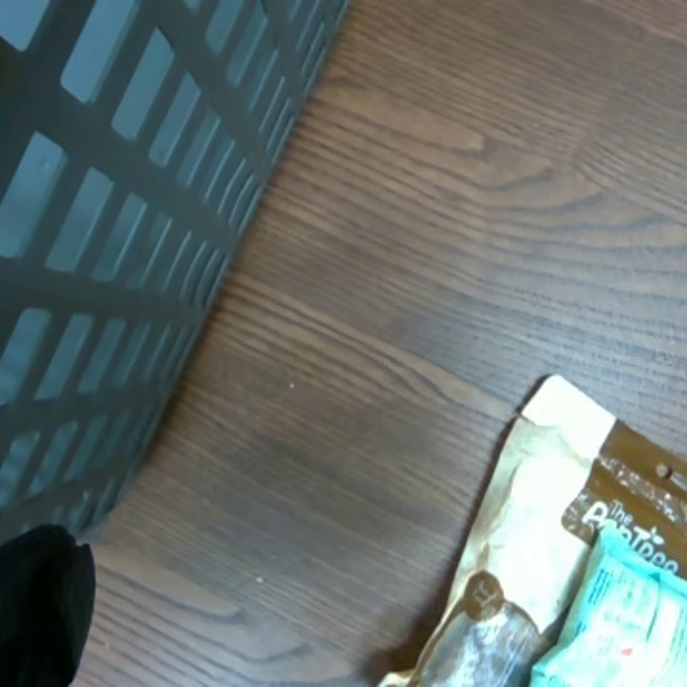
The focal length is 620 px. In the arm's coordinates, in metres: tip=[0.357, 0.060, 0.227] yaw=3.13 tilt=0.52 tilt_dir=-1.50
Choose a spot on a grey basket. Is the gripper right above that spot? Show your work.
Grey basket: pixel (37, 270)
Where the gripper would land: (399, 436)
Gap right in the image: about -0.089 m
Gap up in the image: about 0.055 m
Image right, in the arm's axes = (cos(yaw), sin(yaw)) = (cos(3.13), sin(3.13)) = (-1.000, 0.012)
Image up, in the arm's axes = (-sin(yaw), cos(yaw)) = (-0.012, -1.000)
Move = gap right * image right + gap up * image up = -0.089 * (-1.000, 0.012) + 0.055 * (-0.012, -1.000) = (0.088, -0.056) m
New position = tip + move = (0.357, 0.060) + (0.088, -0.056) = (0.445, 0.004) m
Distance to move = sqrt(0.088^2 + (-0.056)^2) = 0.104 m
Lined up (within 0.02 m)? 0.104 >= 0.02, so no
